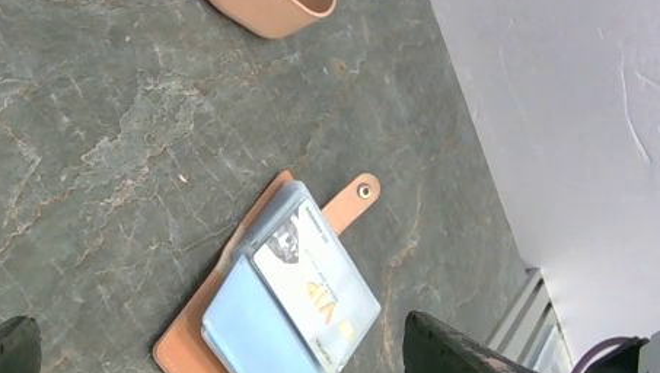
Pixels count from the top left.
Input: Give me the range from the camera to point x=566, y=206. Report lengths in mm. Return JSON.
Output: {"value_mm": 738}
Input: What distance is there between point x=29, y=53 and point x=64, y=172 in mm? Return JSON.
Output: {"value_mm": 54}
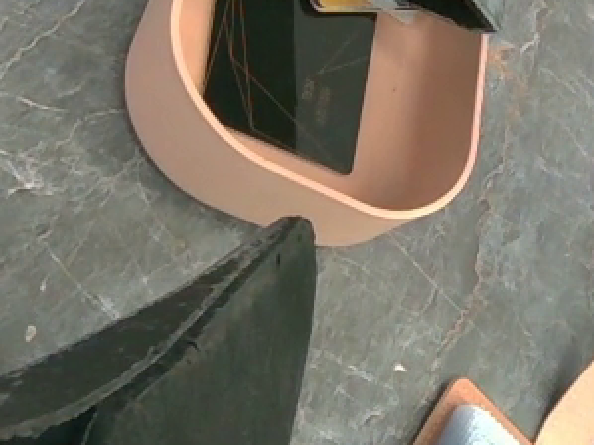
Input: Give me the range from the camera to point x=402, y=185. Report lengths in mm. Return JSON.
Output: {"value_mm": 284}
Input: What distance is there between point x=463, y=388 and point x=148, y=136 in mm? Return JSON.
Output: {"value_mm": 127}
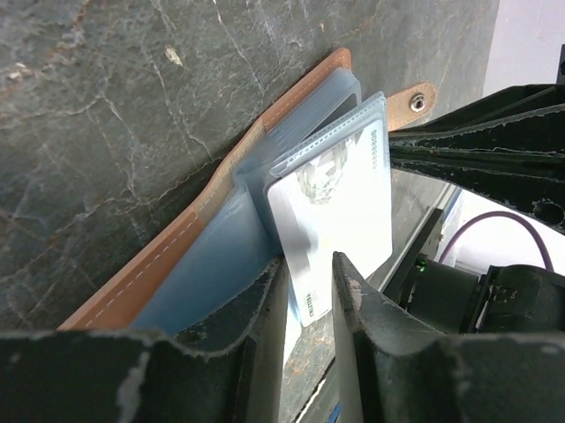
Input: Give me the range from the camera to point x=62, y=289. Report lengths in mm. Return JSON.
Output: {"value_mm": 93}
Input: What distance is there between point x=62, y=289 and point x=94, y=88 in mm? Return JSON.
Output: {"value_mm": 47}
